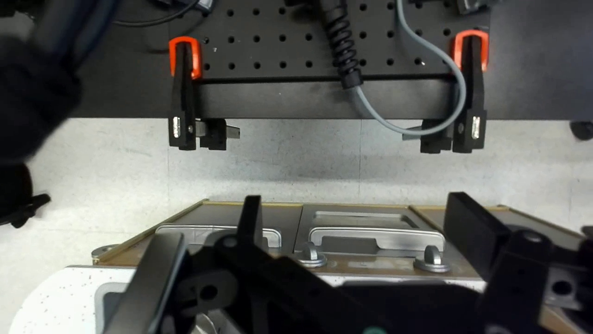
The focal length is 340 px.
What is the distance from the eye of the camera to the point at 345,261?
55.6cm

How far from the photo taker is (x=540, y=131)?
3.331 ft

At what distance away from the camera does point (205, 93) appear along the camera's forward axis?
34.8 centimetres

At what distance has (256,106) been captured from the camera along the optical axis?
0.345m

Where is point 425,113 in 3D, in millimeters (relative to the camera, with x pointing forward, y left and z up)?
(328, -124, 52)

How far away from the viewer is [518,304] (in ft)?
0.260

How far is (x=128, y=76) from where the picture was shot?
0.353m

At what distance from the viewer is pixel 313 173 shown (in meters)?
1.087

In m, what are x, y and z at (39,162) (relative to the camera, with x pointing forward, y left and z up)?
(1.165, 0.880, 0.018)

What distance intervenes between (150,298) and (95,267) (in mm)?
548

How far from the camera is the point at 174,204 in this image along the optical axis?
1.142 meters

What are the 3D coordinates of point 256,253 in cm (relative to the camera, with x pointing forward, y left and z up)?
(10.5, 1.2, -2.7)

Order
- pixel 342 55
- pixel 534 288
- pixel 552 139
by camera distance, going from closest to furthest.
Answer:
pixel 534 288 < pixel 342 55 < pixel 552 139

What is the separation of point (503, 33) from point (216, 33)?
26.9cm

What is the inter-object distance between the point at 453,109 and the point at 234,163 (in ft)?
2.827

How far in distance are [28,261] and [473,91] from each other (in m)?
1.485

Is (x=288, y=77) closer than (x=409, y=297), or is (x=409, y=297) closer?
(x=409, y=297)

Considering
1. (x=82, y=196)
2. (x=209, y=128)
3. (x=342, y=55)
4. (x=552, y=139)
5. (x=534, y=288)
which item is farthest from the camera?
(x=82, y=196)

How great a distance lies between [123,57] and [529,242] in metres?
0.374

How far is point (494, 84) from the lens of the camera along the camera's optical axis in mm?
319

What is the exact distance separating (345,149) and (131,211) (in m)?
0.752

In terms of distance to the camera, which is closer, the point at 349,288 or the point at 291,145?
the point at 349,288

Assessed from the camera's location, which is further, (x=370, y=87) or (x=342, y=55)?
(x=370, y=87)
